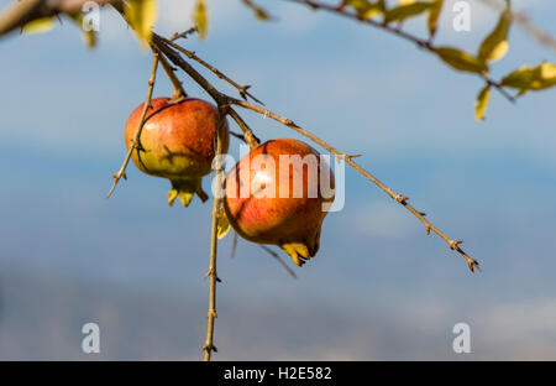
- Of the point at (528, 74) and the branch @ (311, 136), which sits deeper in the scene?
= branch @ (311, 136)
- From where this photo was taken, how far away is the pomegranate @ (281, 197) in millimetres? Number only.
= 745
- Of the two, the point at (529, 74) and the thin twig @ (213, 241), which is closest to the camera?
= point at (529, 74)
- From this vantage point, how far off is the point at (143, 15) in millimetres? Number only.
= 510
